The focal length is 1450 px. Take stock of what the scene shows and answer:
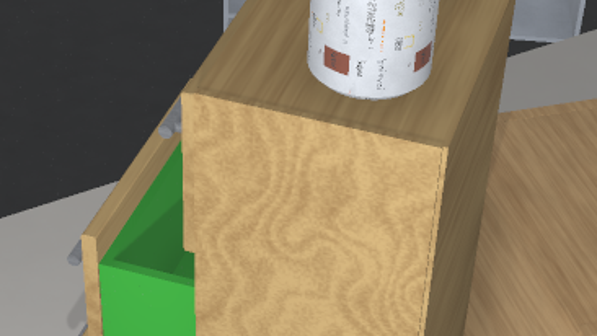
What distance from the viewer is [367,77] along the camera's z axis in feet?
3.09

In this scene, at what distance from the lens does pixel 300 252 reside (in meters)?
1.01

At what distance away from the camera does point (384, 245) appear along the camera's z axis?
3.222 ft

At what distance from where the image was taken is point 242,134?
965 millimetres

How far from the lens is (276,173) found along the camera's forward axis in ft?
3.20

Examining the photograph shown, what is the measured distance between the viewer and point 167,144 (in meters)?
1.19

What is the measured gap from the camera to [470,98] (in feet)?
3.21

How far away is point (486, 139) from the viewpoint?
1.14 metres
